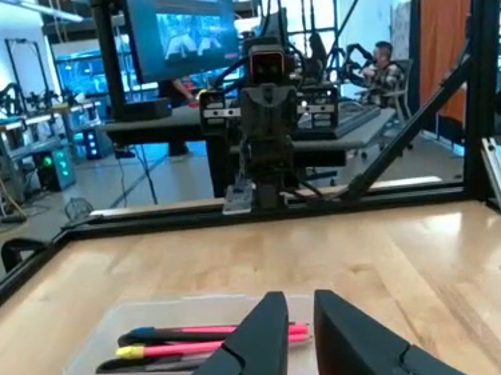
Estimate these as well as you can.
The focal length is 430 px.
how to center the jaws on the pen at (132, 351)? left or right, up or down, how much

left by 123 mm / down by 184 mm

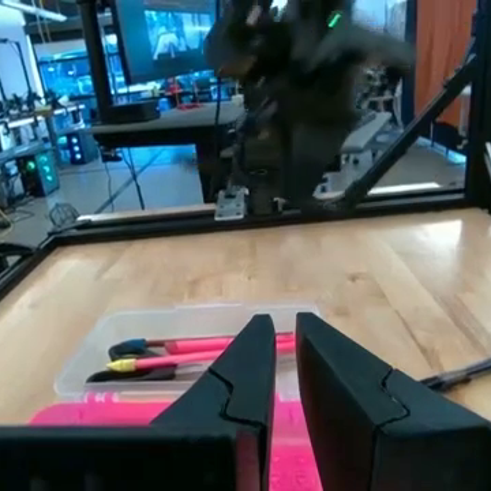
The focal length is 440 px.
how to center the jaws on the pen at (446, 381)? left or right, up or down, how much

right by 153 mm / down by 161 mm

